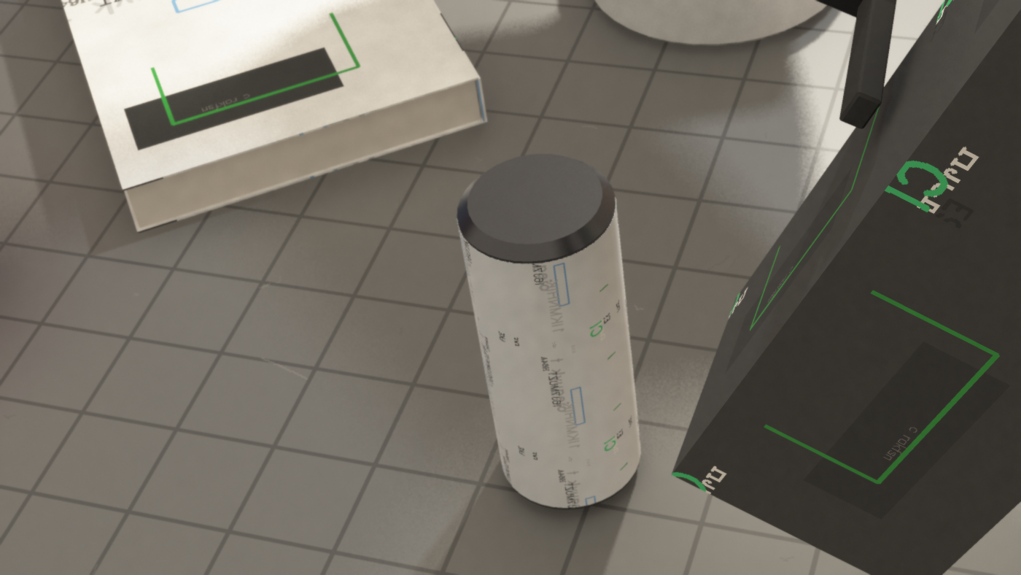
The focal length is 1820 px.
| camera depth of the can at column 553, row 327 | 607 millimeters |
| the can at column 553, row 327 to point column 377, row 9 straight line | 319 millimeters |
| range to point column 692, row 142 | 822 millimeters |
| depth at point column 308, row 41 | 868 millimeters |
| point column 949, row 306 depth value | 393 millimeters |
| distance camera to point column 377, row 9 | 880 millimeters |
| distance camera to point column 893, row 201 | 378 millimeters |
